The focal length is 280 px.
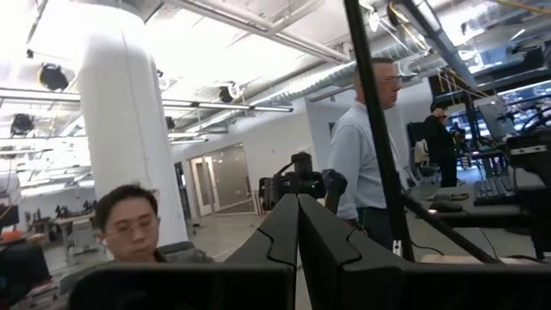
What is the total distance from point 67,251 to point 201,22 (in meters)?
4.433

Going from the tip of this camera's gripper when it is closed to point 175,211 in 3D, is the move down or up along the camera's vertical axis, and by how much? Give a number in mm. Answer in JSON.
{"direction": "down", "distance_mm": 507}

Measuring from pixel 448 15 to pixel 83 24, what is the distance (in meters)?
4.207

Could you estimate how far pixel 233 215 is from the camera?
543.8 centimetres

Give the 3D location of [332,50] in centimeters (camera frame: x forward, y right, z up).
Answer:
(423.6, 90.1, 162.3)

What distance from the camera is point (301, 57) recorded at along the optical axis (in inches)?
177.61

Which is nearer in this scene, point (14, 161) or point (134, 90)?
point (134, 90)

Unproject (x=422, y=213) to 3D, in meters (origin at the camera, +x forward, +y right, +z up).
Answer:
(0.725, 0.389, -0.146)

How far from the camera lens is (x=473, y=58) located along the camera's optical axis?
185.98 inches

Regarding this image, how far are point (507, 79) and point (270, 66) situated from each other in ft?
13.442

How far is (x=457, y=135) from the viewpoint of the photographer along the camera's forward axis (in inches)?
171.15

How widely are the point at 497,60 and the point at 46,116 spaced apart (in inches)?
296.75

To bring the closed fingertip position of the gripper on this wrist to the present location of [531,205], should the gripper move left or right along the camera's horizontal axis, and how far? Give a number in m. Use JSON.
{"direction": "right", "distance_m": 0.830}

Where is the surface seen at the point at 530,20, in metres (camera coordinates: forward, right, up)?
(4.103, 3.808, 2.025)

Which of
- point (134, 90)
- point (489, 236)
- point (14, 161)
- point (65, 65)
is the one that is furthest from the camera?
point (14, 161)

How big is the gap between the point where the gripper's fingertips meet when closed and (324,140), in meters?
5.567

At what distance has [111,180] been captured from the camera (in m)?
2.457

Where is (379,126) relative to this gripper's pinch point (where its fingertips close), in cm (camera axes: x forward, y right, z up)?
(64.9, 27.7, 10.3)

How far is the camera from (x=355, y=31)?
2.491 feet

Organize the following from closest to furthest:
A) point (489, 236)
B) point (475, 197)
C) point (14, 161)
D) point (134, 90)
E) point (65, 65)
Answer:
point (489, 236) → point (475, 197) → point (134, 90) → point (65, 65) → point (14, 161)

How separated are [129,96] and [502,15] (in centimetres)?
483.2

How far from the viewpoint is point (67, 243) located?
474.0cm

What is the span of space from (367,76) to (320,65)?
14.458 feet

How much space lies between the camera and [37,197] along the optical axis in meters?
4.669

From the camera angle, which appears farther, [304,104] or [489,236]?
[304,104]

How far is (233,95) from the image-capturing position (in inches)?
200.45
